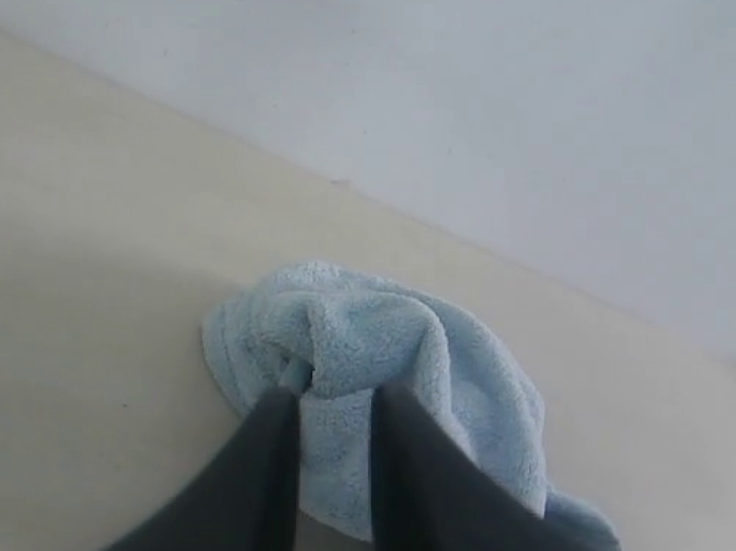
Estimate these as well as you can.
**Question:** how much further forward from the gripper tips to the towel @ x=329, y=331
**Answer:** 24 centimetres

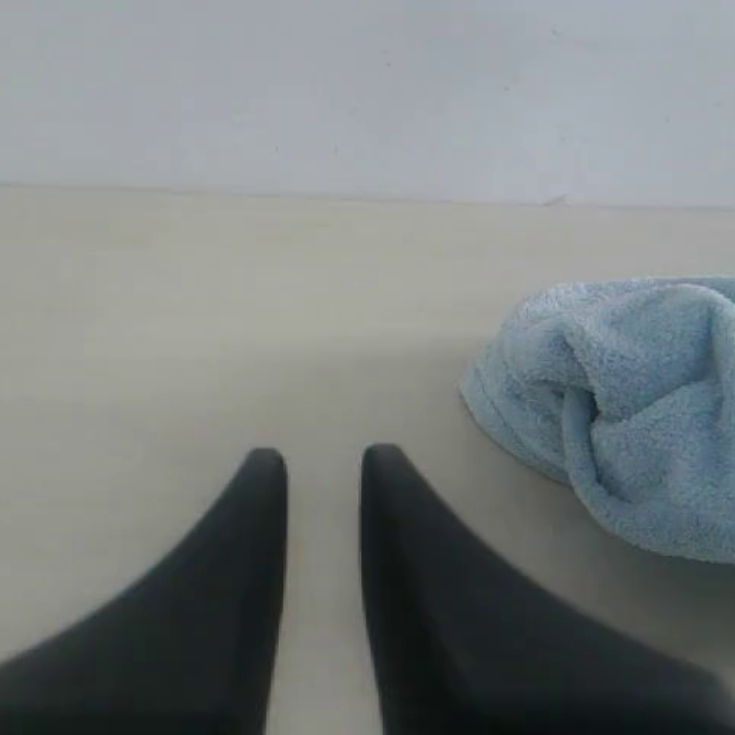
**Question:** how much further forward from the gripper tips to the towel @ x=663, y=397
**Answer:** 21 centimetres

